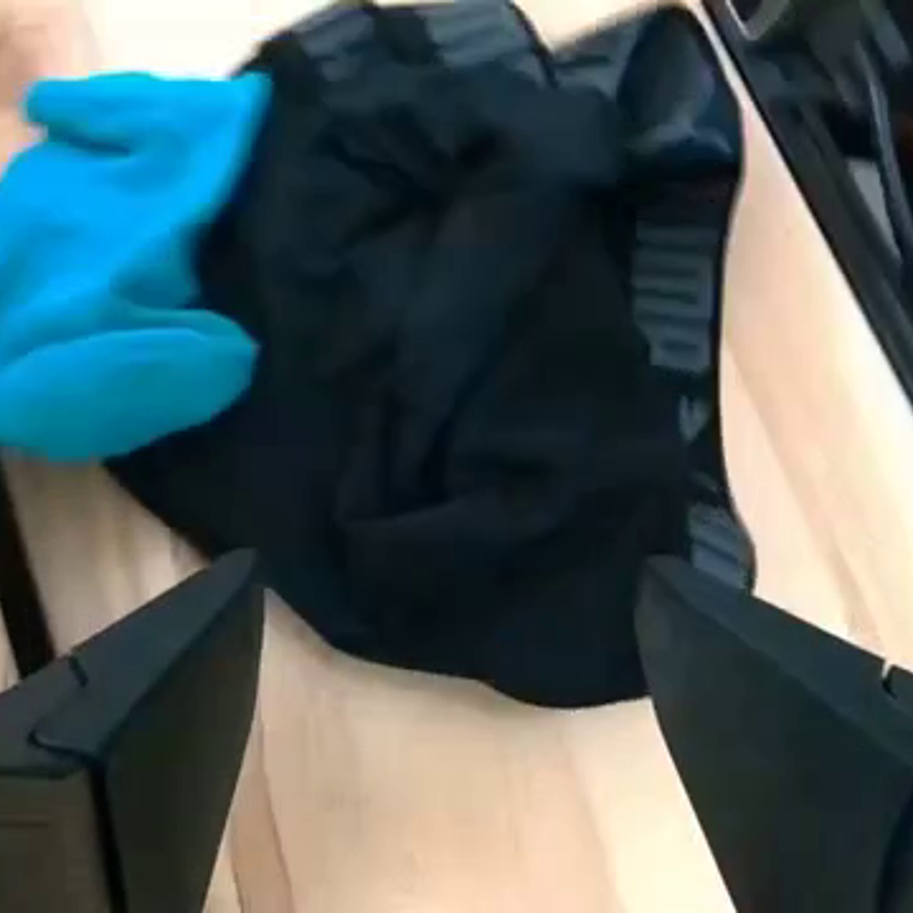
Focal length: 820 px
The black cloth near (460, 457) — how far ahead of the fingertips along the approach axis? Approximately 7.9 centimetres.
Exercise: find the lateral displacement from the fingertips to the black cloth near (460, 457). Right 0.8 centimetres.
